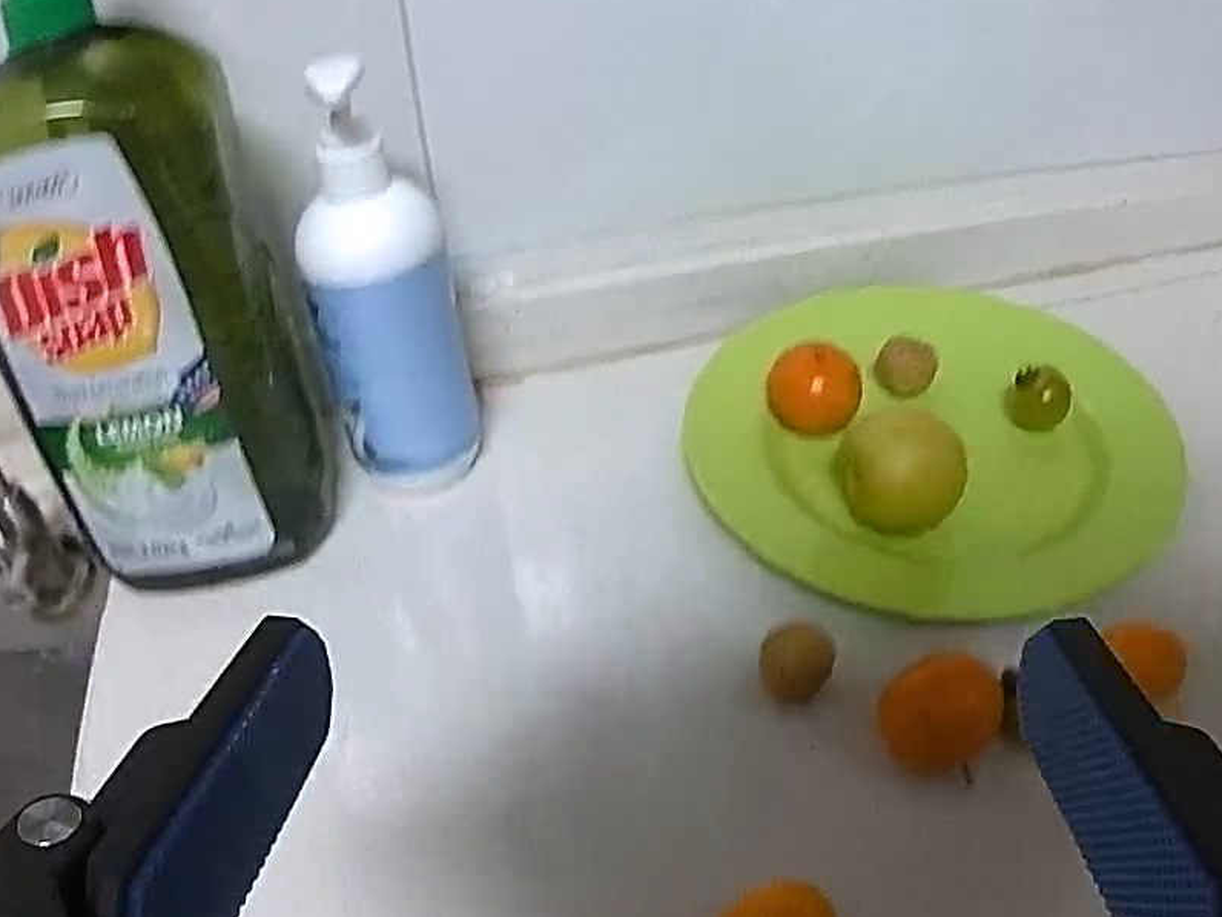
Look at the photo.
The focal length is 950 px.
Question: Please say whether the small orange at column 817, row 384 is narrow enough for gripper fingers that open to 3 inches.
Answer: yes

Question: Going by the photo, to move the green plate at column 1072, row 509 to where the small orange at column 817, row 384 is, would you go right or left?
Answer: left

